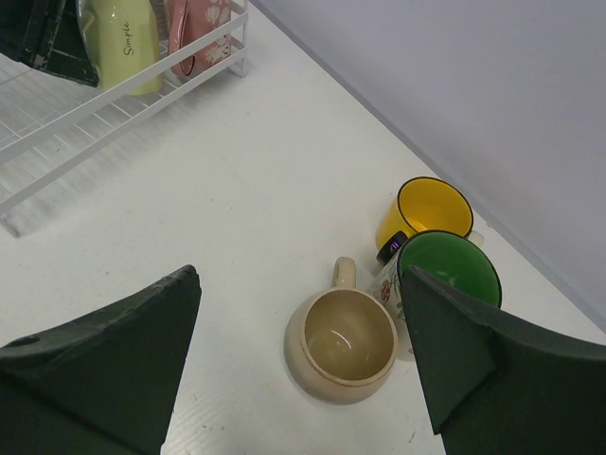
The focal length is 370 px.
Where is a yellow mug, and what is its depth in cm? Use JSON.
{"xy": [428, 204], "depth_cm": 45.1}
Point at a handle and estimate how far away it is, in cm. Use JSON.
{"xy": [344, 275], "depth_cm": 35.9}
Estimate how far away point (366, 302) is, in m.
0.34
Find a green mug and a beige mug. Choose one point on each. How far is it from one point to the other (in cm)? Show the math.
Green mug: at (442, 253), depth: about 37.7 cm
Beige mug: at (342, 336), depth: about 38.7 cm
Offset across the image: about 13.4 cm
Depth offset = 38.7 - 37.7 = 1.0 cm
Straight-line distance = sqrt(offset across the image^2 + depth offset^2) = sqrt(13.4^2 + 1.0^2) = 13.4 cm
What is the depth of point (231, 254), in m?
0.43
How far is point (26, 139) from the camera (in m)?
0.35
